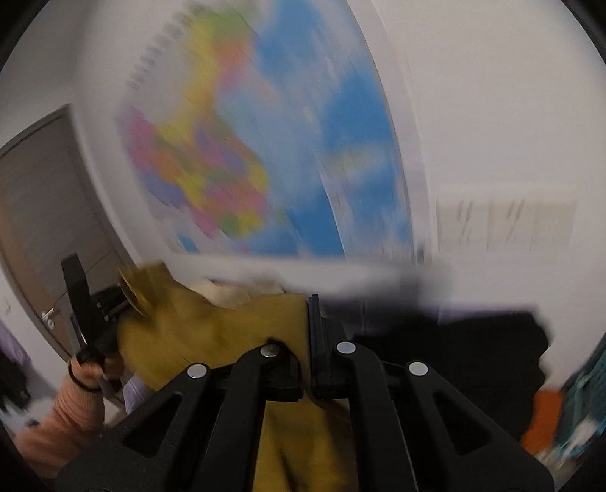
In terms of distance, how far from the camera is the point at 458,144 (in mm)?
229

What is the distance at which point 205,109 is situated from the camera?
1.249 ft

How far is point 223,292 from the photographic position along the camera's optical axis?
0.609 metres

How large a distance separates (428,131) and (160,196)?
76.1 centimetres

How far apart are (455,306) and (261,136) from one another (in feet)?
1.511

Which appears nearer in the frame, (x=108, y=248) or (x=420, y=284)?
(x=420, y=284)

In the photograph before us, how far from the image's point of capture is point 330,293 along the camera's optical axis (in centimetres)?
50.3

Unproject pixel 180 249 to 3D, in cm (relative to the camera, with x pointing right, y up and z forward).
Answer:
(-47.0, -1.6, 80.1)

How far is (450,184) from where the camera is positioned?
26.4 cm

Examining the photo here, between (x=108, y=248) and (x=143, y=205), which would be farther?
(x=108, y=248)

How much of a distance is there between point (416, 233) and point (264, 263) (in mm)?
362

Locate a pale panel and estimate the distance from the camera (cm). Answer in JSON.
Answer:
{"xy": [504, 223], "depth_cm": 24.2}

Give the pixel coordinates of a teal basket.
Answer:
(583, 409)

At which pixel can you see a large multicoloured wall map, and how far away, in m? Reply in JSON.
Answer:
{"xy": [261, 151], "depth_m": 0.381}

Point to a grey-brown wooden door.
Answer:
(42,212)

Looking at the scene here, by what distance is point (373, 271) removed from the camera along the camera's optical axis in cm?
41.2

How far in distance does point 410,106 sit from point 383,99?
3.5 cm

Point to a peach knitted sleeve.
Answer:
[77,411]

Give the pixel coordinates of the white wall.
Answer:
(492, 95)

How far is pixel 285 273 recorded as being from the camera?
0.545 meters

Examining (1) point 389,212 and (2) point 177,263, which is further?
(2) point 177,263

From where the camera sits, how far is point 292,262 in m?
0.506

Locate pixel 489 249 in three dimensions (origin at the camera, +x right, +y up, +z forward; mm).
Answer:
(283, -6, 273)
